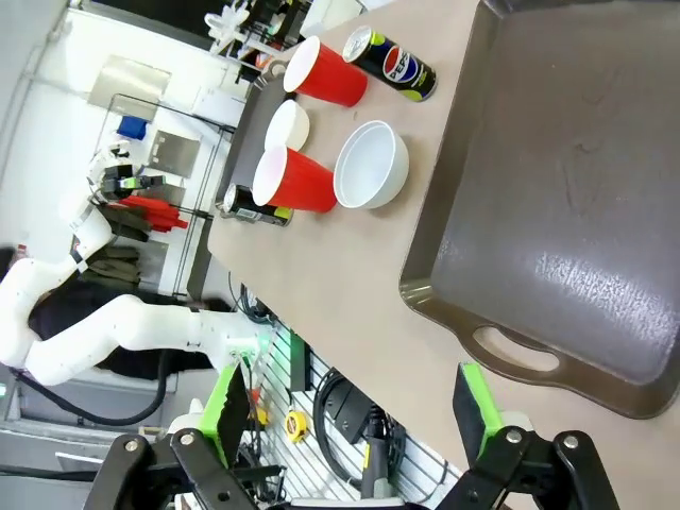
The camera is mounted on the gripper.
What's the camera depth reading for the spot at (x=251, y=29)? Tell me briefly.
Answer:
Roughly 255.4 cm from the viewpoint.
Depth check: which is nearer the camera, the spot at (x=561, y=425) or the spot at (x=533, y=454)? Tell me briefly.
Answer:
The closer one is the spot at (x=533, y=454).
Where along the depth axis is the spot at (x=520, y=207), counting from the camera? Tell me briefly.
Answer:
That's 32.3 cm.
